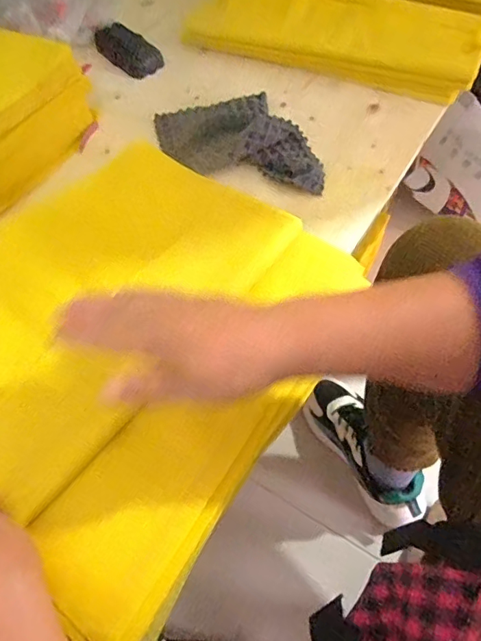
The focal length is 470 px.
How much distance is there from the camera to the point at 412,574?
0.282 metres

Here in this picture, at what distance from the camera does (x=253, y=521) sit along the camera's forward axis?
74.8cm

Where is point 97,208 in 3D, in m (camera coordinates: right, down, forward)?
(-0.150, -0.117, 0.493)

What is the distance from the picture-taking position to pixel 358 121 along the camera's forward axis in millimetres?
561

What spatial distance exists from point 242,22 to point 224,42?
0.116 ft

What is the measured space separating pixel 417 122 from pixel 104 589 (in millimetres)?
567

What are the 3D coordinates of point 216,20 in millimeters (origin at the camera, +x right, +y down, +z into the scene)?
(-32, -407, 638)

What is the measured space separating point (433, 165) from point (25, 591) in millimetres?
911

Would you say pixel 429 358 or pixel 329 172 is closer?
pixel 429 358

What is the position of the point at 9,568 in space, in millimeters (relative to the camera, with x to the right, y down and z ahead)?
(-148, 158, 300)

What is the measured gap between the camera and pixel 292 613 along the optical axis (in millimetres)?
679

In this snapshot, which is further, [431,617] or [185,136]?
[185,136]

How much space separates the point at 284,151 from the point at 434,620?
1.468 feet

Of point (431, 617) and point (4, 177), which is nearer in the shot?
point (431, 617)

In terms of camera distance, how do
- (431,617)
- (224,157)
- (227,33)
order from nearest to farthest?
1. (431,617)
2. (224,157)
3. (227,33)

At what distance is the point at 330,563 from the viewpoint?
2.331 ft

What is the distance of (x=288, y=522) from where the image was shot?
746 mm

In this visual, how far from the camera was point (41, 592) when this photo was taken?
0.298 m

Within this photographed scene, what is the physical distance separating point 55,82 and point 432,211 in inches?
29.55

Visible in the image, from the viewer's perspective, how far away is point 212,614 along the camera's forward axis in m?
0.676

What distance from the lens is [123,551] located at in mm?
329

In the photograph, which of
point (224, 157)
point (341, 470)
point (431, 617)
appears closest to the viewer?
point (431, 617)

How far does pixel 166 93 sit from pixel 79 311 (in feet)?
1.355
